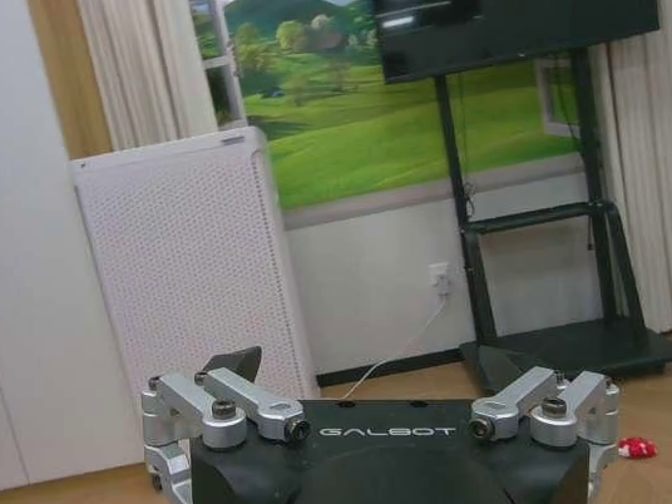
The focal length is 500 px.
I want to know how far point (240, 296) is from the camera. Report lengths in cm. ~150.8 cm
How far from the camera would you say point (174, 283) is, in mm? ~1499 mm
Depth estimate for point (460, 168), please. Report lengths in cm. ~197.6 cm
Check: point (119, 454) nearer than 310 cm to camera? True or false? true
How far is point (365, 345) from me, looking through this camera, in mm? ~2103 mm
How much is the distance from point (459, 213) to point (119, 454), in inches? ~57.4 in
